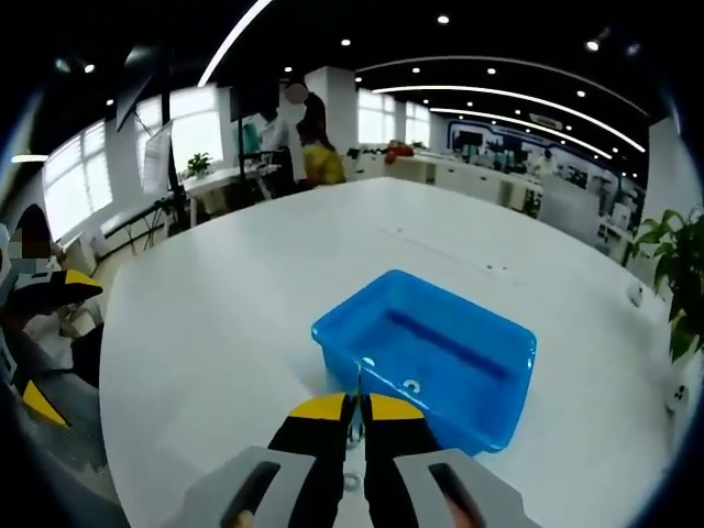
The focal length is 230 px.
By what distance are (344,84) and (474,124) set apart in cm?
329.9

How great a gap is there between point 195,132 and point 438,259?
449.6 centimetres

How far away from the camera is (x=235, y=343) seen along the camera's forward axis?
0.23 m

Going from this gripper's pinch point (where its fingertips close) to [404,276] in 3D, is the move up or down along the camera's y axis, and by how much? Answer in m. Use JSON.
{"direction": "up", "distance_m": 0.067}

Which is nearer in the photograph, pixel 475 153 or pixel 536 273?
pixel 536 273

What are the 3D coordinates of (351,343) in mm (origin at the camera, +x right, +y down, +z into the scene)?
(-4, 62, 224)

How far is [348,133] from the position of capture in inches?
147.22

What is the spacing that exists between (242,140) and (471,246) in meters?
1.68

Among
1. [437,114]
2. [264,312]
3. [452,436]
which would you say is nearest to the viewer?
[452,436]

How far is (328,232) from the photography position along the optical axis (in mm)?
470

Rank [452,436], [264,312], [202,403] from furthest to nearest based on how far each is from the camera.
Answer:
[264,312] → [202,403] → [452,436]

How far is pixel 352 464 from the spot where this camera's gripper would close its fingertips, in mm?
72

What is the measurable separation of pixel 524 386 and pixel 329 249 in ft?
1.16

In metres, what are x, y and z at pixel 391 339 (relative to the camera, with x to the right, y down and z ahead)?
(0.037, 0.059, 0.231)

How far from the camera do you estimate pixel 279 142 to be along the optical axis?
79.46 inches

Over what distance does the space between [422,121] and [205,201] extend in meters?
5.41

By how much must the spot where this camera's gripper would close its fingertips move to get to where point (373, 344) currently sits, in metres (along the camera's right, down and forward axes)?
(0.014, 0.001, 0.100)

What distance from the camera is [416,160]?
8.359 ft

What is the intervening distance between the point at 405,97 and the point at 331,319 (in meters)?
6.51

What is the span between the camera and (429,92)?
4.16 meters

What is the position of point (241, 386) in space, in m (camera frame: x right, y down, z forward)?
(-0.105, 0.098, 0.182)

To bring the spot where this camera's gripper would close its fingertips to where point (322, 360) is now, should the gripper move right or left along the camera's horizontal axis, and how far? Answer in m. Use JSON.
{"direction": "left", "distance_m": 0.035}

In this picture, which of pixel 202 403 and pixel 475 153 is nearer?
pixel 202 403

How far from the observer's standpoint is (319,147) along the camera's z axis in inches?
64.24

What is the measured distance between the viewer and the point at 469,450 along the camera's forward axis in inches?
4.62

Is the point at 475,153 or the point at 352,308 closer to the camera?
the point at 352,308

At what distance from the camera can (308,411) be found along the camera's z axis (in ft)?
0.26
